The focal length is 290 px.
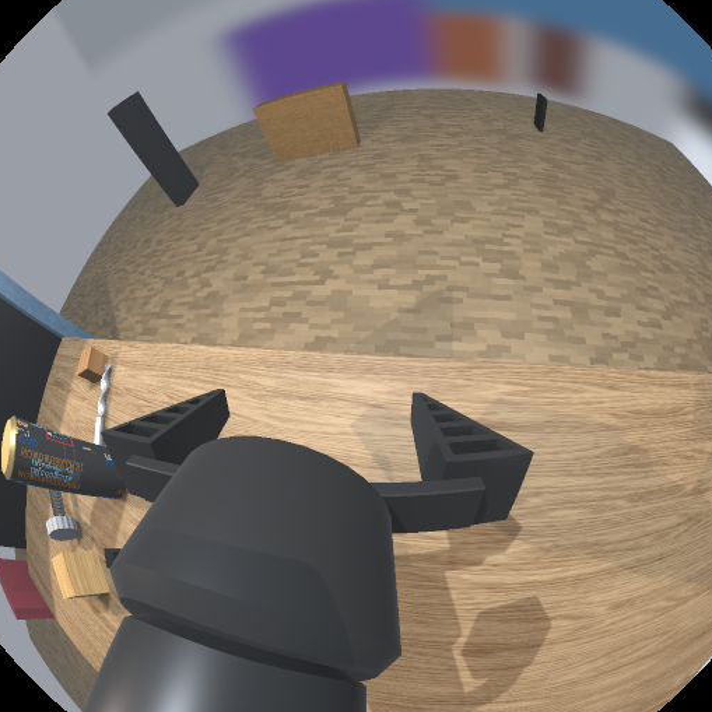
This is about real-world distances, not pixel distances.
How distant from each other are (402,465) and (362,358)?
0.08 meters

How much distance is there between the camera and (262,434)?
0.659ft

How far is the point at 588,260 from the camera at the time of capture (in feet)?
3.83

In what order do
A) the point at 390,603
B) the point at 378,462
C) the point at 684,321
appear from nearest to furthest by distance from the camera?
the point at 390,603 < the point at 378,462 < the point at 684,321

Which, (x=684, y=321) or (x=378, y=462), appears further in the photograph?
(x=684, y=321)

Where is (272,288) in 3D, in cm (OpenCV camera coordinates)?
(-46.4, -36.9, 151.9)

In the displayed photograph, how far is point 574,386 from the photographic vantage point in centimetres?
16.3

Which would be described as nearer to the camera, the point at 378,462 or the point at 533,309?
the point at 378,462

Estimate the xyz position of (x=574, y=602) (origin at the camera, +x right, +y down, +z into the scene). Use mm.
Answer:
(144, 166, 101)

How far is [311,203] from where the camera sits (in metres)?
1.79

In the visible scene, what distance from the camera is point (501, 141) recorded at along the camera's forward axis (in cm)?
176.0

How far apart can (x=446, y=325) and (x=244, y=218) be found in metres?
1.70

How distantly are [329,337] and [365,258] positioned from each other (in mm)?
489

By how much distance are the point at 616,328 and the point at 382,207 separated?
58.39 inches

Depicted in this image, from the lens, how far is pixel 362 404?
0.637ft

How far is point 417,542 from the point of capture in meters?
0.15

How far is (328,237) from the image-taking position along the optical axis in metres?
1.59
